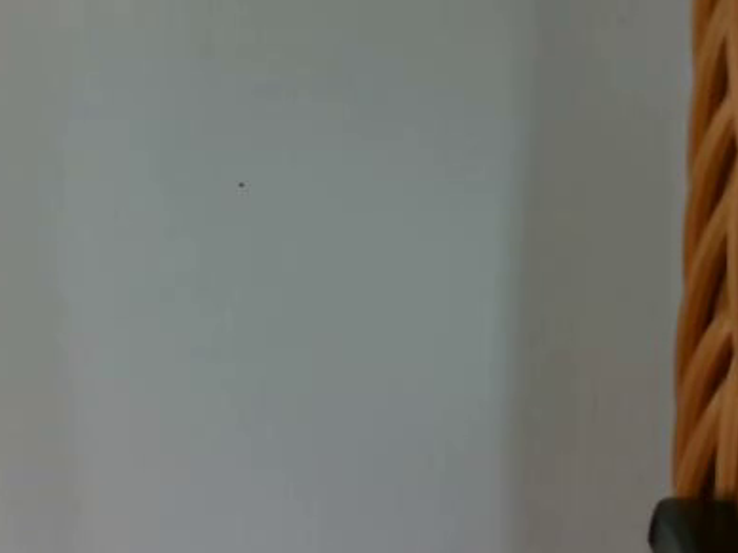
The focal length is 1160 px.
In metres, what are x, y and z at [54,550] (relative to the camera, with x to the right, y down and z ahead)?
(-0.070, 0.061, 0.257)

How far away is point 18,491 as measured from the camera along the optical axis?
250 millimetres

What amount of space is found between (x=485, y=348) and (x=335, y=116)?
74 mm

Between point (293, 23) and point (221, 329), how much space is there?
0.069m

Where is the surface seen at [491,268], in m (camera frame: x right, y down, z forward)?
(0.030, -0.002, 0.288)

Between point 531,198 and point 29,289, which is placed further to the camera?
point 531,198

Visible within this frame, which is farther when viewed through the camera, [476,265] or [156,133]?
[476,265]

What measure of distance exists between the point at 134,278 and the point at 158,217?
0.014 meters

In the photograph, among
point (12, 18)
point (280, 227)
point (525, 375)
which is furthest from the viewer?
point (525, 375)

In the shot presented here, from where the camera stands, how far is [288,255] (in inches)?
10.35

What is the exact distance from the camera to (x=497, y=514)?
309 mm

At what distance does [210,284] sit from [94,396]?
0.035m

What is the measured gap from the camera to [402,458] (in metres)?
0.292

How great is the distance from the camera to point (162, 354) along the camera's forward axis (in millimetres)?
256

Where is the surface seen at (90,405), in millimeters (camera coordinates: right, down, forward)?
(-61, 28, 252)

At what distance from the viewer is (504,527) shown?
12.26 inches

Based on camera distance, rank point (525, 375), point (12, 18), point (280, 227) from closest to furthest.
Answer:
1. point (12, 18)
2. point (280, 227)
3. point (525, 375)

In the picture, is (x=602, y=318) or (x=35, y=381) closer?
(x=35, y=381)

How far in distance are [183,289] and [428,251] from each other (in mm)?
61

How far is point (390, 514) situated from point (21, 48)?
14.5cm

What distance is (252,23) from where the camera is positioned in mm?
245

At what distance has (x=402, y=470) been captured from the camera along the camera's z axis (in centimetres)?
29.3

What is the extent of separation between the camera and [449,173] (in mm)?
276
